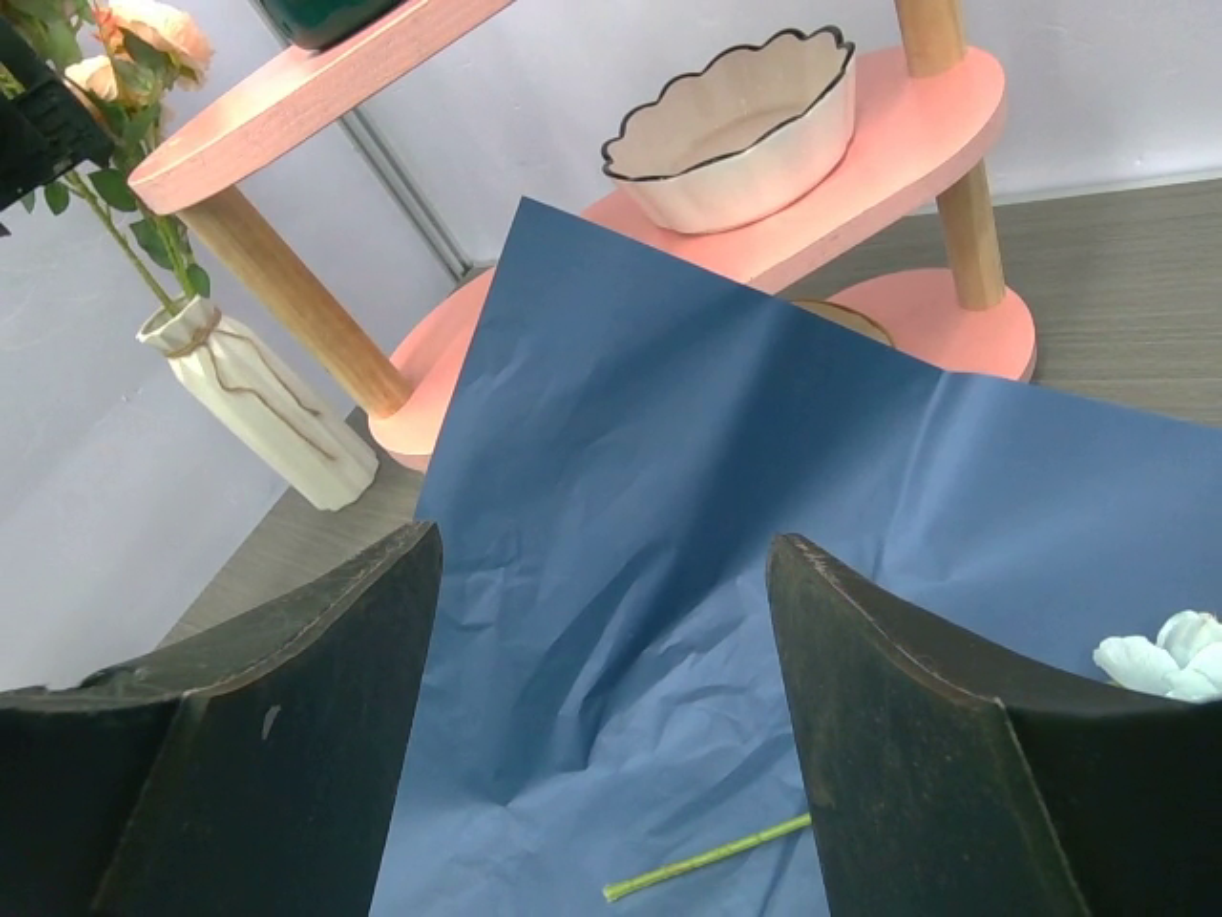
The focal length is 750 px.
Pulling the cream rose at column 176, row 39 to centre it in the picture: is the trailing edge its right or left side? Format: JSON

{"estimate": "left"}

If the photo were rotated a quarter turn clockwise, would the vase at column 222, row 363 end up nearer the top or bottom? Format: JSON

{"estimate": "top"}

